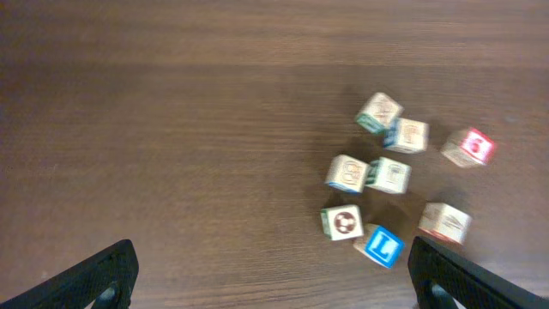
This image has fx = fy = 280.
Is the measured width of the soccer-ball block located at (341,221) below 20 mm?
no
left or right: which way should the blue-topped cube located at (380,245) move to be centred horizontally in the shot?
left
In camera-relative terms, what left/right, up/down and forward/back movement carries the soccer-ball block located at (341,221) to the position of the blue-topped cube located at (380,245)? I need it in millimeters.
38 right, 23 down and 2 back
